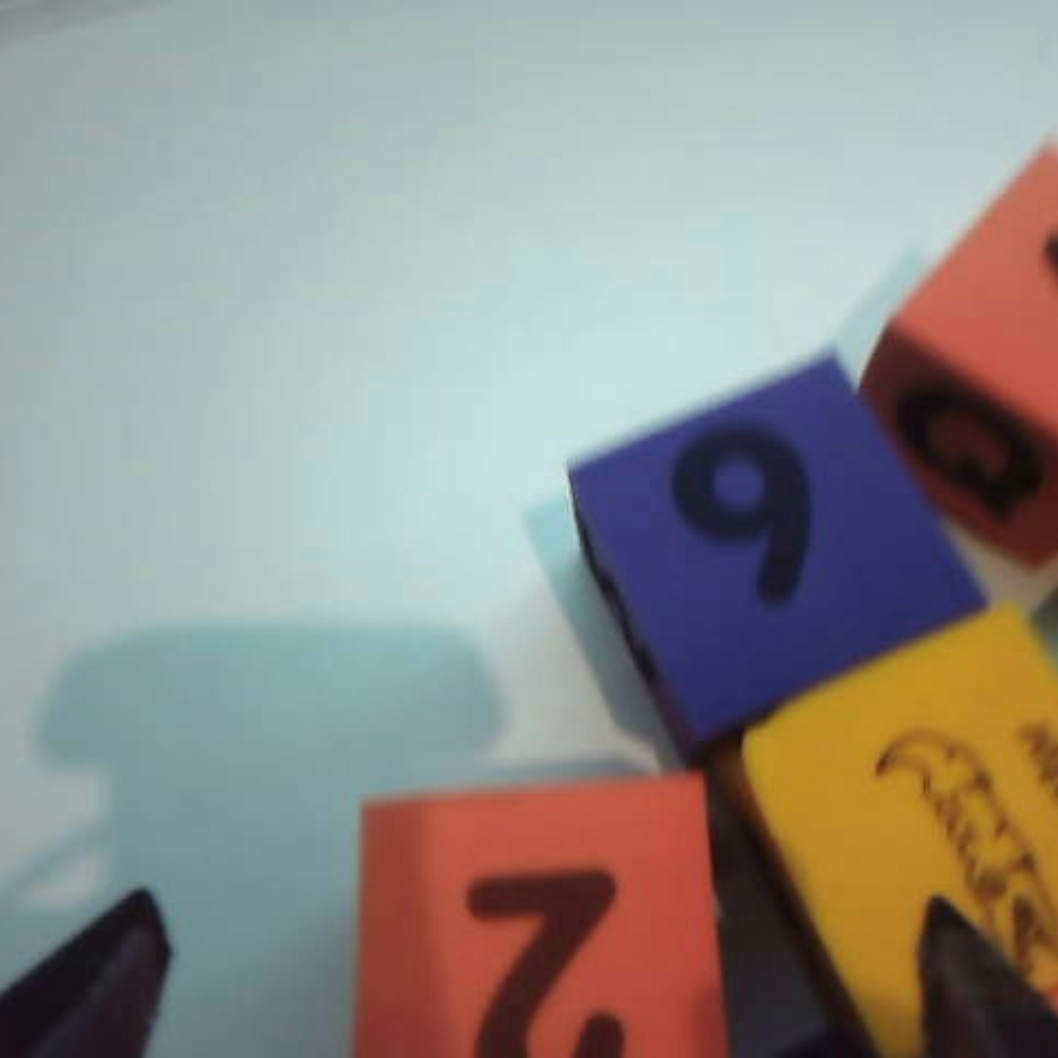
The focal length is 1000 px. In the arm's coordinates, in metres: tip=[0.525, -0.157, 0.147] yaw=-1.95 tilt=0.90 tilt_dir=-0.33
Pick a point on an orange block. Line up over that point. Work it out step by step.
Orange block: pixel (538, 920)
Spot straight below the gripper: (584, 939)
Gap right in the image ≈ -0.006 m
Gap up in the image ≈ 0.002 m
Image right, in the arm's axes = (cos(yaw), sin(yaw)) = (cos(-1.95), sin(-1.95)) = (-0.370, -0.929)
Image up, in the arm's axes = (-sin(yaw), cos(yaw)) = (0.929, -0.370)
Move = gap right * image right + gap up * image up = -0.006 * (-0.370, -0.929) + 0.002 * (0.929, -0.370) = (0.004, 0.005) m
Goal = tip + move = (0.525, -0.157) + (0.004, 0.005) = (0.529, -0.152) m
Length of the move = sqrt(0.004^2 + 0.005^2) = 0.006 m
Already lined up (within 0.02 m)? 0.006 < 0.02, so yes
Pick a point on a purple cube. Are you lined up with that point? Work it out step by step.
Purple cube: pixel (763, 545)
Spot straight below the gripper: (584, 939)
Gap right in the image ≈ 0.026 m
Gap up in the image ≈ 0.058 m
Image right, in the arm's axes = (cos(yaw), sin(yaw)) = (cos(-1.95), sin(-1.95)) = (-0.370, -0.929)
Image up, in the arm's axes = (-sin(yaw), cos(yaw)) = (0.929, -0.370)
Move = gap right * image right + gap up * image up = 0.026 * (-0.370, -0.929) + 0.058 * (0.929, -0.370) = (0.044, -0.046) m
Goal = tip + move = (0.525, -0.157) + (0.044, -0.046) = (0.569, -0.203) m
Length of the move = sqrt(0.044^2 + (-0.046)^2) = 0.064 m
Lined up (within 0.02 m)? 0.064 >= 0.02, so no
